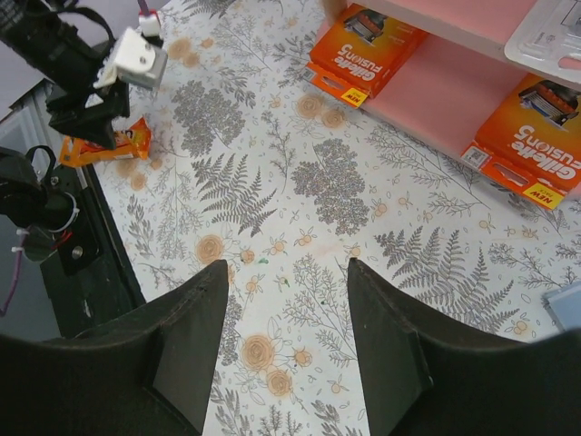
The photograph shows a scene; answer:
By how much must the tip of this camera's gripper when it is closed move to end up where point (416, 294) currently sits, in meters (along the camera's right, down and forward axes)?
(0.136, 0.059, 0.232)

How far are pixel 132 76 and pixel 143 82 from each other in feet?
0.039

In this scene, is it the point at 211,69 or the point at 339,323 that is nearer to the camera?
the point at 339,323

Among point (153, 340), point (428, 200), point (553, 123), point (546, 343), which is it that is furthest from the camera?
point (428, 200)

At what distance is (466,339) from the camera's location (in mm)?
68

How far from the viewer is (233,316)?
0.438 metres

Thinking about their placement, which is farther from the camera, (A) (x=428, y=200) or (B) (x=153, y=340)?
(A) (x=428, y=200)

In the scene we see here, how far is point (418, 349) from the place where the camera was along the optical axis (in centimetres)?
6.7

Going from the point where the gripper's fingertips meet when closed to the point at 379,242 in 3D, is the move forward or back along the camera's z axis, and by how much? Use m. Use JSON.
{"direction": "forward", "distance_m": 0.260}

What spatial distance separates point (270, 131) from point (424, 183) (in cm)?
21.9

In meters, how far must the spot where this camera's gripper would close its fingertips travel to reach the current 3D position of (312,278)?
0.277

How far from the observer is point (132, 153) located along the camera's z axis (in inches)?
21.48

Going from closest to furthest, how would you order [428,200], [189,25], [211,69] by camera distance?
[428,200] < [211,69] < [189,25]

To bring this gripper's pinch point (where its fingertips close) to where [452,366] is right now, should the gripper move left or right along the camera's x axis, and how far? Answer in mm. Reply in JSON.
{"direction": "right", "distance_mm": 25}

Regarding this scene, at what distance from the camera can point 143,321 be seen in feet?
0.275

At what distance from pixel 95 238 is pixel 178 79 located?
286 millimetres

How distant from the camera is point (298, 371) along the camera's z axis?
39.6 centimetres

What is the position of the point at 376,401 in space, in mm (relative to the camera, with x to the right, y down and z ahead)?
(24, 50, 98)

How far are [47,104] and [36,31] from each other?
83 mm

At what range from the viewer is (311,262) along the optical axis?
0.427 metres

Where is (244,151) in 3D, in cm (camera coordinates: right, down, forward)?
(-6.5, -9.9, 50.2)

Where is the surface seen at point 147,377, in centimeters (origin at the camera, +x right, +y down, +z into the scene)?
(-2.7, 2.9, 6.7)

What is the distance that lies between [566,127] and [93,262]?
60.9 centimetres

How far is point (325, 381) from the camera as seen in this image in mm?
385

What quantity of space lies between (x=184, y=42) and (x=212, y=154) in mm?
237

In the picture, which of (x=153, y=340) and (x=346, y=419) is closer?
(x=153, y=340)

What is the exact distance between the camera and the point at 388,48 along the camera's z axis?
16.37 inches
